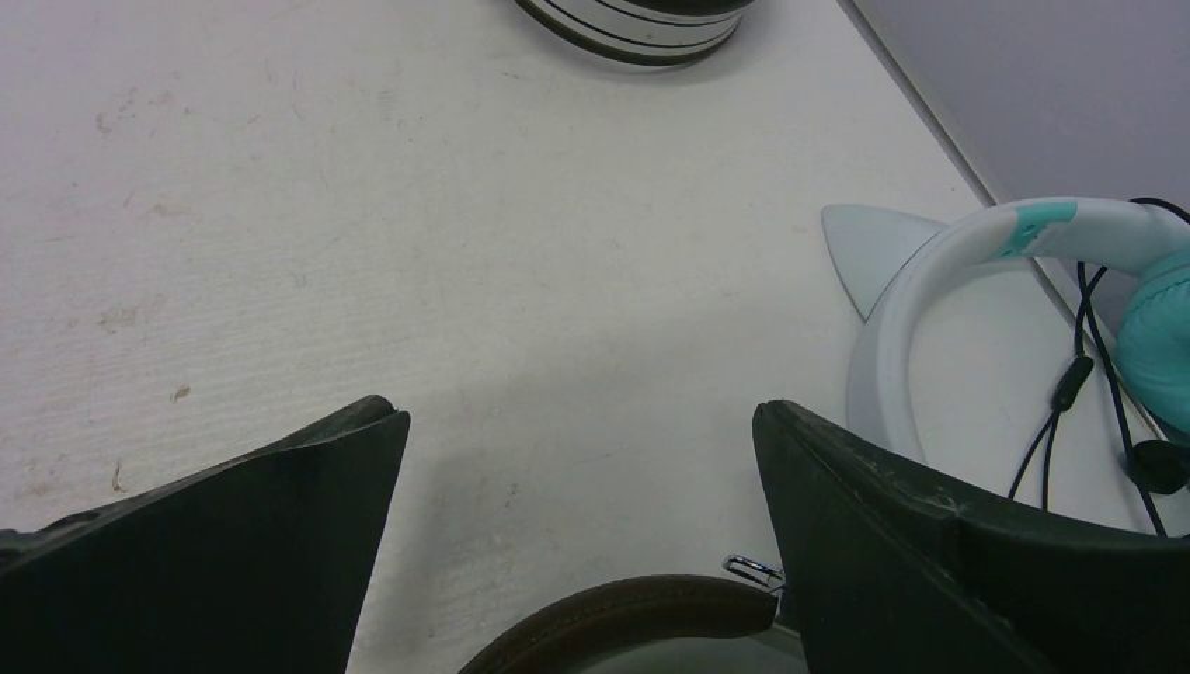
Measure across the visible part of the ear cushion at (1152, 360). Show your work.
Physical size ≈ 5.0 cm
Opposite edges: (1152, 266), (1152, 412)
Size in the image = 412 − 266 = 146 px
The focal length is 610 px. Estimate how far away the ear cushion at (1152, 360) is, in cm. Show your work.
Distance = focal length × physical size / size in the image = 610 × 5.0 / 146 = 20.9 cm
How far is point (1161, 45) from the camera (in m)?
0.241
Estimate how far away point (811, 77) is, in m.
0.282
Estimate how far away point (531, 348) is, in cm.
20.2
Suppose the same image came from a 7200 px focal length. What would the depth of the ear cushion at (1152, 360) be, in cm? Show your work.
Distance = focal length × physical size / size in the image = 7200 × 5.0 / 146 = 246.6 cm
